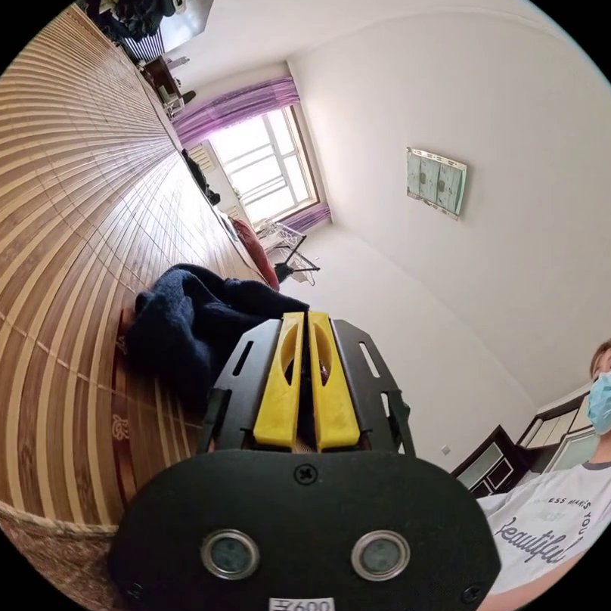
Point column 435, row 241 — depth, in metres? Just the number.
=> 3.467
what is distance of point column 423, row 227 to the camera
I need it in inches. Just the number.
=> 140.8
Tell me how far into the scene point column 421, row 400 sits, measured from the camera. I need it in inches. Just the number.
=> 126.4
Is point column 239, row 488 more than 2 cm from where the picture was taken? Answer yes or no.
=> yes
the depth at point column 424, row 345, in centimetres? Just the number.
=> 372.7
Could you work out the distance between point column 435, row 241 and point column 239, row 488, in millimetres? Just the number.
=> 4392
